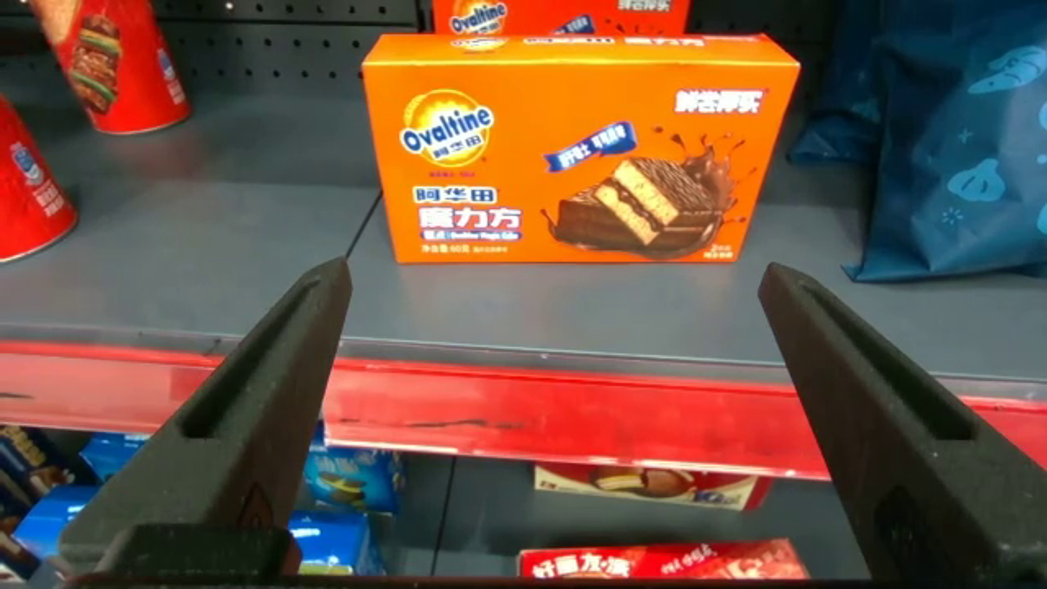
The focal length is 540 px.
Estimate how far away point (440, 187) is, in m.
0.253
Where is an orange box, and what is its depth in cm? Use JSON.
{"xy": [573, 148], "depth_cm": 24.5}
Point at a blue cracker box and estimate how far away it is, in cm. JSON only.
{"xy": [332, 534], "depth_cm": 48.8}
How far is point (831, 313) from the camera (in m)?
0.106
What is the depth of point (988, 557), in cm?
6.3
